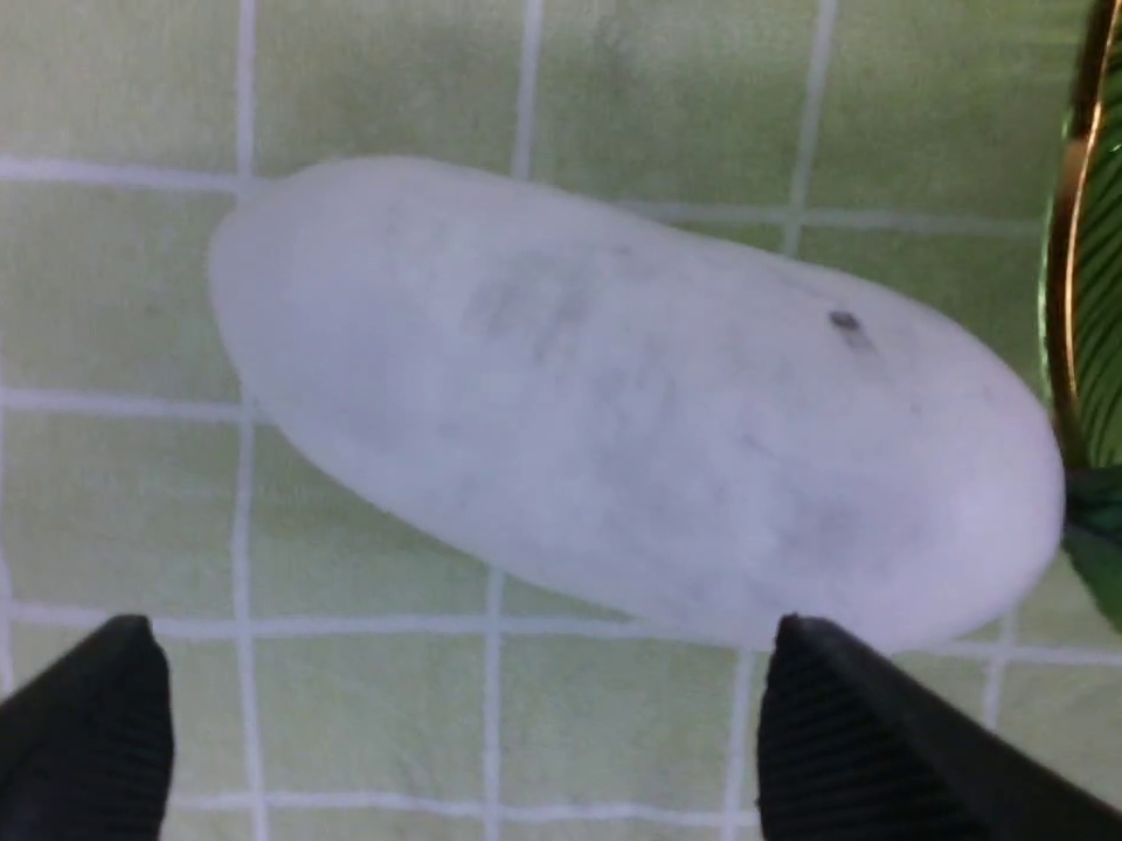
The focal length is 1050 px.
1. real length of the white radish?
Around 0.126 m.
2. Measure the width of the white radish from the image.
Around 0.054 m.
